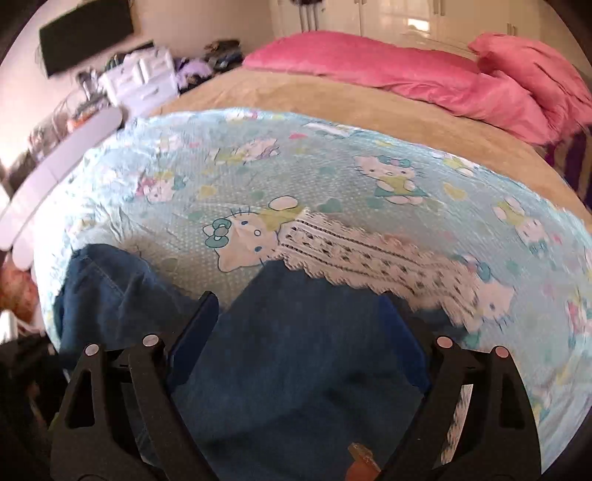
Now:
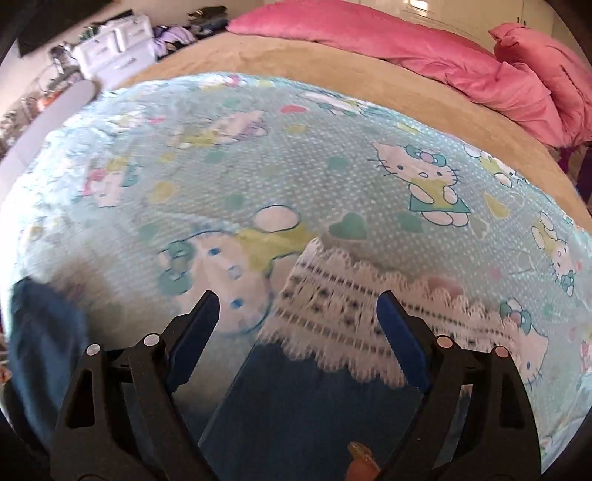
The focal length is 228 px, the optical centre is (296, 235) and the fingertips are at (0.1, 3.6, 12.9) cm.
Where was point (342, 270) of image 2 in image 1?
[322, 223]
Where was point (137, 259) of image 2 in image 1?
[187, 232]
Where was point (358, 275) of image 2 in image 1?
[331, 226]
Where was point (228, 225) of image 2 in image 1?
[253, 208]
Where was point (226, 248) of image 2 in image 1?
[252, 220]
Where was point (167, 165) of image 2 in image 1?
[208, 176]
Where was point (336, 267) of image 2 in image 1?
[318, 222]
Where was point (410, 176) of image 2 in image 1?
[378, 175]
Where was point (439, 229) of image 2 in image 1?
[397, 207]
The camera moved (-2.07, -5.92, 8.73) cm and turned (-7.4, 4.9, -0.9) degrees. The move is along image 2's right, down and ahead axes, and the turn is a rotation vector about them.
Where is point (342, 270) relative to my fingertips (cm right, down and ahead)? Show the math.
In image 1: (322, 223)
Lens distortion: small
Without the rotation = (322, 223) rotated by (7.4, -4.9, 0.9) degrees = (303, 194)
Parallax in y = 194 - 270 = -76 px
Pixels from centre = 194 - 235 = -41 px
Depth = (focal length · move down - pixels from centre · move ahead) / parallax = (228 · (-5.92) - (-41) · 8.73) / (-76) = (-1349.76 - (-357.93)) / (-76) = -991.83 / (-76) = 13.1 cm
Right of the camera ≈ 2.8 cm
Down from the camera ≈ 2.0 cm
Offset = (right, down, depth) - fingertips = (2.8, 2.0, 13.1) - (0.1, 3.6, 12.9) = (2.7, -1.6, 0.2) cm
Between the fingers? maybe
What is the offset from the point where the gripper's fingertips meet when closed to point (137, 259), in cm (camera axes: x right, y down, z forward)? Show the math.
In image 1: (187, 232)
Lens distortion: too large to triangulate
Depth ≈ 15.3 cm
Right of the camera ≈ -12.9 cm
Down from the camera ≈ 2.0 cm
Offset = (right, down, depth) - fingertips = (-12.9, 2.0, 15.3) - (0.1, 3.6, 12.9) = (-13.0, -1.6, 2.4) cm
Between the fingers? no
